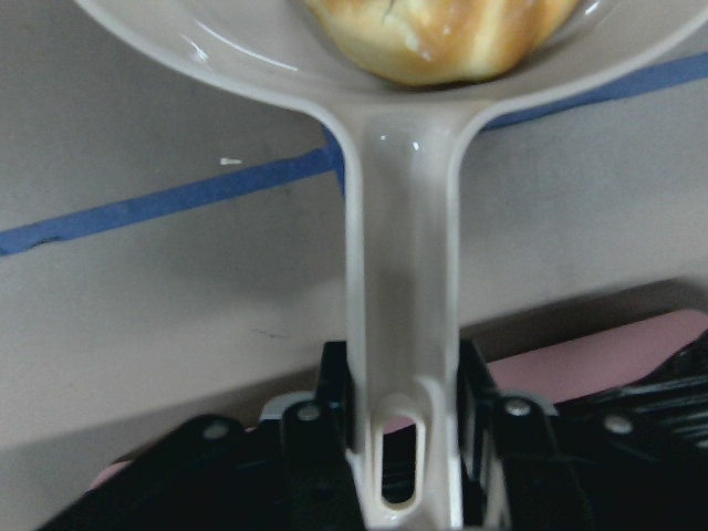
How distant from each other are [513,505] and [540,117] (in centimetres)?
17.8

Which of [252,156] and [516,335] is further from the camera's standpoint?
[516,335]

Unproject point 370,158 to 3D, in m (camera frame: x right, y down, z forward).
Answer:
(0.003, -0.031, 0.149)

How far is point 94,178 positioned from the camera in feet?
0.672

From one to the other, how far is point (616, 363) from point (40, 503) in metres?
0.268

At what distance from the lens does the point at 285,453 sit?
95 millimetres

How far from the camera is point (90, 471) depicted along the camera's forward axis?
23.0cm

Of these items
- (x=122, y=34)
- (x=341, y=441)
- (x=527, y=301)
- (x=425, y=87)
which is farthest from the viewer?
(x=527, y=301)

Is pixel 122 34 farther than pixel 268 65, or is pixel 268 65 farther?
pixel 268 65

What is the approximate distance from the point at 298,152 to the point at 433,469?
13.1 cm

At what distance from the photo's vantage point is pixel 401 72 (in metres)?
0.164

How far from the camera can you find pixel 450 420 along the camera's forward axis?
143 millimetres

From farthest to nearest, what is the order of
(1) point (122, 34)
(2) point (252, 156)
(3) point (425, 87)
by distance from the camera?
1. (2) point (252, 156)
2. (3) point (425, 87)
3. (1) point (122, 34)

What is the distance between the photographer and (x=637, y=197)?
8.93 inches

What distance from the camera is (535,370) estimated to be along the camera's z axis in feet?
0.745

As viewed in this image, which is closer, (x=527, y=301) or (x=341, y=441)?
(x=341, y=441)

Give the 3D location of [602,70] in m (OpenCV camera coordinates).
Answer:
(0.070, -0.056, 0.148)

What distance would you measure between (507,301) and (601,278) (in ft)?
0.146

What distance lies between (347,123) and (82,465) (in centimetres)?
19.7

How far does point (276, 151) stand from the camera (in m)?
0.209

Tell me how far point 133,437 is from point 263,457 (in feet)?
0.508

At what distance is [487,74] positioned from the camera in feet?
0.527

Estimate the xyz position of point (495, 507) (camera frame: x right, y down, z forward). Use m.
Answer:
(0.025, 0.044, 0.093)
